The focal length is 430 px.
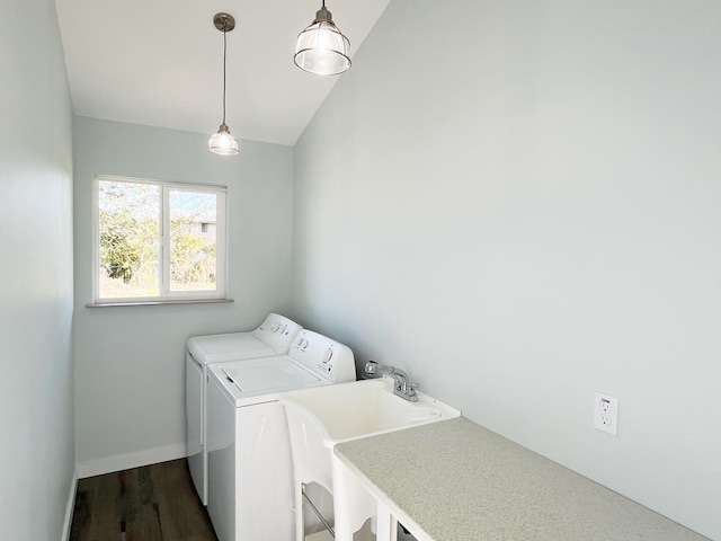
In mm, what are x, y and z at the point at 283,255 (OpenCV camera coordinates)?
(-627, -124, 3518)

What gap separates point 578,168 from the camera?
1.33 metres

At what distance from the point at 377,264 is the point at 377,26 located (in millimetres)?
1298

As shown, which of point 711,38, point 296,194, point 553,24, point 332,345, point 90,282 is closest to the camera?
point 711,38

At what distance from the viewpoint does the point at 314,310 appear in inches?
124

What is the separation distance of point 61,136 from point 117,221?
1015mm

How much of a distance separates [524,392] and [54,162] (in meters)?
2.09

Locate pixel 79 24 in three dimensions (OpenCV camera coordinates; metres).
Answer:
(-1.40, -1.23, 2.16)

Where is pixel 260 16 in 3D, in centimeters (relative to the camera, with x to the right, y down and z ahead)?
(-52, -131, 224)

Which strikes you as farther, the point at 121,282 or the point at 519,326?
the point at 121,282

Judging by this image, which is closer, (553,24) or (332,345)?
(553,24)

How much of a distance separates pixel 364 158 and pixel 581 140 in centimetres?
137

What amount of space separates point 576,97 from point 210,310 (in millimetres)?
2762

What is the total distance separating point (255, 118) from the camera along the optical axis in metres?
3.09

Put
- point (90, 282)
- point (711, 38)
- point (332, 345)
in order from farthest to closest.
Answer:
point (90, 282), point (332, 345), point (711, 38)

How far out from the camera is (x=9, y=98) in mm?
1030

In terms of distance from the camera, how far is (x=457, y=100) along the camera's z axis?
181 cm

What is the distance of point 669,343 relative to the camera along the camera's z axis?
1.11 metres

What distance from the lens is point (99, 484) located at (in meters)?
2.89

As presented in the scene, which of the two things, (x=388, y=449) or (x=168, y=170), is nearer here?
(x=388, y=449)

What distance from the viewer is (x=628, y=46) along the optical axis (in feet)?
3.92

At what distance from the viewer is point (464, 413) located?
1.79 meters

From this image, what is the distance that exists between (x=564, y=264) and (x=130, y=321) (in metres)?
2.83
